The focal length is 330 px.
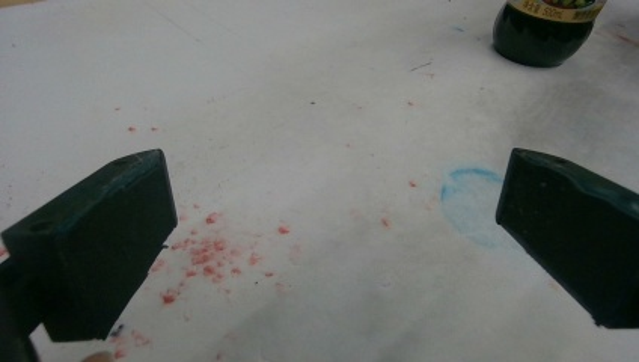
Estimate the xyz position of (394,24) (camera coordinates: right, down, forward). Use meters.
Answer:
(0.069, -0.147, 0.302)

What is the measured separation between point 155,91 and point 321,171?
127mm

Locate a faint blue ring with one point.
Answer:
(467, 199)

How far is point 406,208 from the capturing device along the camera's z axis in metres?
0.153

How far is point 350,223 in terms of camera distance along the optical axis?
0.480 feet

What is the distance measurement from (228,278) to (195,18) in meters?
0.258

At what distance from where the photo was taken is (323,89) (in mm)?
219

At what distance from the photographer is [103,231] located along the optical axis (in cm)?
6.0

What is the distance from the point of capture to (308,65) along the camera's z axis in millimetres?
241

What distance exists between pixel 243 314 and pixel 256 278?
1.4 centimetres

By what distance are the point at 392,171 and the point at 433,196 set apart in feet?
0.080

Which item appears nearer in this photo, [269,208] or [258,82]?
[269,208]

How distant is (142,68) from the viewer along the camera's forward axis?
0.748ft

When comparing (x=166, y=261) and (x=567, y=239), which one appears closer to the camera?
(x=567, y=239)

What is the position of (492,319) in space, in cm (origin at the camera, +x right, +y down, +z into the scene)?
(6.4, 5.1, 12.0)

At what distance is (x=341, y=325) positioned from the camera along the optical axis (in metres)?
0.116

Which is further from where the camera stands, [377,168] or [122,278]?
[377,168]

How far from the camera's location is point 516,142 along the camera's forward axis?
0.625ft
